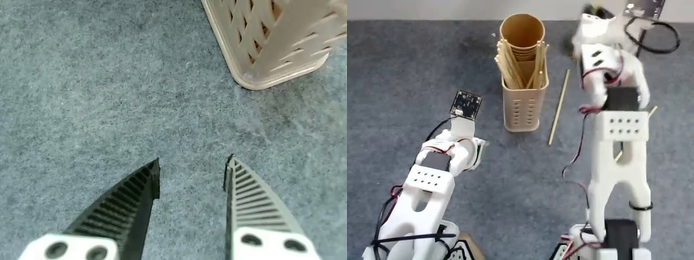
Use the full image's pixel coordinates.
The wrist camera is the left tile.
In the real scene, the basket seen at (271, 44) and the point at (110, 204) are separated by 10.5 cm, point to point.
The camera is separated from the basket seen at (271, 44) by 12.1 cm.
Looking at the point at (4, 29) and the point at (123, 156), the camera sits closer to the point at (123, 156).
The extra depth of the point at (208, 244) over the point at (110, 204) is 6.4 cm.
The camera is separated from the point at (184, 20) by 19.0 cm.
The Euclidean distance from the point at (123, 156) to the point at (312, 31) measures 13.3 cm.
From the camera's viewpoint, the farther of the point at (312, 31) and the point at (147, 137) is the point at (147, 137).
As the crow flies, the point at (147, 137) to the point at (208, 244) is 8.2 cm.
